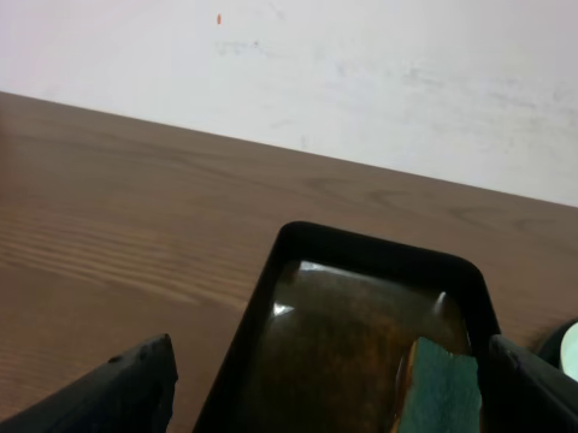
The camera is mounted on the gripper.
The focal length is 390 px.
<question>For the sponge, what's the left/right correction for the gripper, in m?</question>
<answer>0.073 m right</answer>
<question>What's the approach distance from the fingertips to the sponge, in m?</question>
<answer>about 0.109 m</answer>
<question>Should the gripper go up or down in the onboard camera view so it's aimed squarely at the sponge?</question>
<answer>down</answer>
